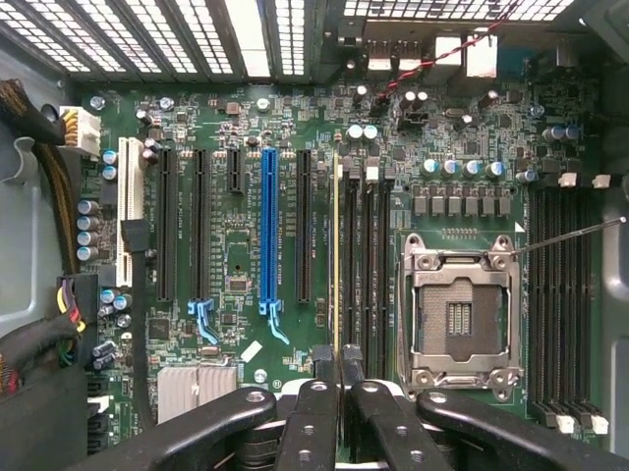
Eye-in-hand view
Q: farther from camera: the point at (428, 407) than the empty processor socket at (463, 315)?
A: no
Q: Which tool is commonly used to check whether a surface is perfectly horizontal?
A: A spirit level
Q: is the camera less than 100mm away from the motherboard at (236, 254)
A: no
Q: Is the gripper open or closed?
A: Closed, or very nearly closed
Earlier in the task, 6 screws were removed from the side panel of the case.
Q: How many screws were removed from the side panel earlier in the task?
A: 6 screws
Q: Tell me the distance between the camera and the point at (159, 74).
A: 225mm
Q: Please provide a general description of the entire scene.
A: The photo shows a green computer motherboard inside an open metal case, viewed from above. It has a row of expansion slots on the left, a metal-framed processor socket on the right, and dark memory slots on either side of that socket. A black gripper reaches in from the bottom edge, and bundled cables run along the left side.
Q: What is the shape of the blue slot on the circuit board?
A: The blue slot is a long, narrow rectangle.
